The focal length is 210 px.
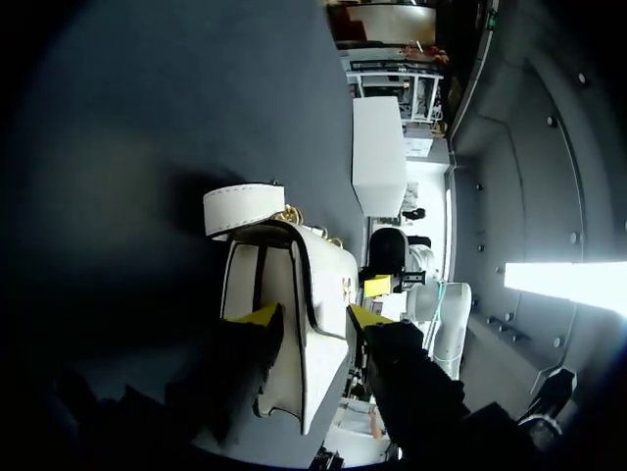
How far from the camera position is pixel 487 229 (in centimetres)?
310.3

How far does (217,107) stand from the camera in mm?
96

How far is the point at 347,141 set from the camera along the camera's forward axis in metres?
0.47

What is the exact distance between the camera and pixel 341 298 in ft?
0.53

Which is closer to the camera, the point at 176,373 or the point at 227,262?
the point at 176,373

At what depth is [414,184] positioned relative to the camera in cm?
505.2

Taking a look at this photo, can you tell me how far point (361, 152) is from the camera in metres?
0.54

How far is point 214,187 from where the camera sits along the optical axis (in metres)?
0.11

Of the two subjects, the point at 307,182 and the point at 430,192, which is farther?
the point at 430,192

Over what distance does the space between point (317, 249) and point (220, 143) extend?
0.286 feet

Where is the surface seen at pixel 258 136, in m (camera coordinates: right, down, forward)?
(-0.041, -0.073, 0.140)

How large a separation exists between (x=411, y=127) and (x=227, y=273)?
15.197 ft

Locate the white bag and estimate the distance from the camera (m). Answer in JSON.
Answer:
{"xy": [328, 274], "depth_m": 0.136}

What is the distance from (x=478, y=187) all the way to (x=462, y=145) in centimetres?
102.9

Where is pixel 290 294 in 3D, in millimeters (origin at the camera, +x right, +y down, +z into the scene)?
(-12, 32, 107)

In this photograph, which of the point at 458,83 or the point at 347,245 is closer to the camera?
the point at 347,245

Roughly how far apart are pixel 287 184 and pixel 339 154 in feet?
0.81

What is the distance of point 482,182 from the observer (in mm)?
3164
